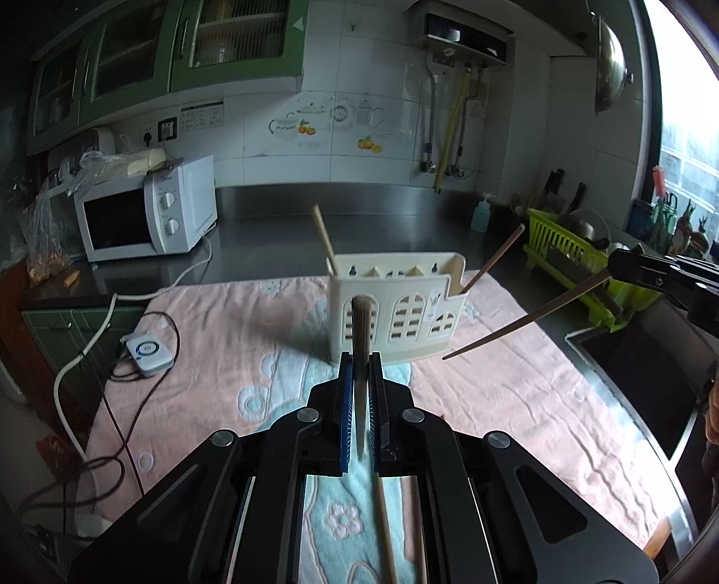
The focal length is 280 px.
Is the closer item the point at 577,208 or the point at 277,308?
the point at 277,308

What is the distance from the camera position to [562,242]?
0.63 meters

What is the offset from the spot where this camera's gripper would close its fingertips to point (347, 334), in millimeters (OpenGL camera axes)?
(-19, -23, -227)

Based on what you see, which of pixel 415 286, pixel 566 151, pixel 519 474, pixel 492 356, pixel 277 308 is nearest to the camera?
pixel 519 474

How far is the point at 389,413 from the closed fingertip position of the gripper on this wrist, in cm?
5.0

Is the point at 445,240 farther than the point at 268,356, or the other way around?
the point at 445,240

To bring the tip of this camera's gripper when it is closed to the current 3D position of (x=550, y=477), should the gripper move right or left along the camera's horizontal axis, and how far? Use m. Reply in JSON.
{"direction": "right", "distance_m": 0.050}

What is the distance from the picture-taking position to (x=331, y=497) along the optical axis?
223mm

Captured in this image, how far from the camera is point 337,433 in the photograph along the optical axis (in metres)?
0.07

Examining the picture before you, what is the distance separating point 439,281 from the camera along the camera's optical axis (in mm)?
338

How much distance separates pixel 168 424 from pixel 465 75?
1.32 meters

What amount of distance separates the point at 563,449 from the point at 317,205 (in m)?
1.04

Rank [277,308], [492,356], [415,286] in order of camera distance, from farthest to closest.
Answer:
[277,308]
[492,356]
[415,286]

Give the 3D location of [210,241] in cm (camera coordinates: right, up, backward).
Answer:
(-46.9, 15.1, -75.9)

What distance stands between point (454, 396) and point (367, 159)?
924mm

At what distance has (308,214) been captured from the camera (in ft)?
3.37

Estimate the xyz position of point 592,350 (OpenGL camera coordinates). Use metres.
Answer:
(0.524, -0.136, -0.458)

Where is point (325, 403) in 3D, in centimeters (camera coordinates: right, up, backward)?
(-1.3, -3.9, -9.1)

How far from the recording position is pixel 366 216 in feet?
3.43

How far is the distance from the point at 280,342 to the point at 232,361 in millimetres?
83

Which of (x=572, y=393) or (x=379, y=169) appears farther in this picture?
(x=379, y=169)

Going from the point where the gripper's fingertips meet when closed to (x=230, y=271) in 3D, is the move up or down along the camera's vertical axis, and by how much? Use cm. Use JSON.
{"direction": "up", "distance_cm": 8.2}

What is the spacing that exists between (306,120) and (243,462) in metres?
1.05

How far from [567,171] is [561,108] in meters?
0.29

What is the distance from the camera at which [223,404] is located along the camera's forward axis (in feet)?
0.99

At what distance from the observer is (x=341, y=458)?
0.220 feet

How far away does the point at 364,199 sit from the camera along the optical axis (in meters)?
1.06
